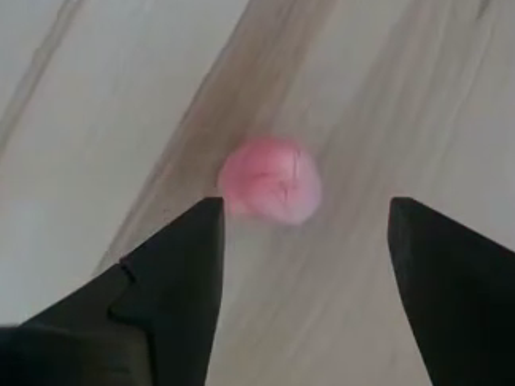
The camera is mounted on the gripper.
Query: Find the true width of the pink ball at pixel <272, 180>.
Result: 1.3 in
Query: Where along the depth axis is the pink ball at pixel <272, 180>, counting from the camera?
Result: 6.0 in
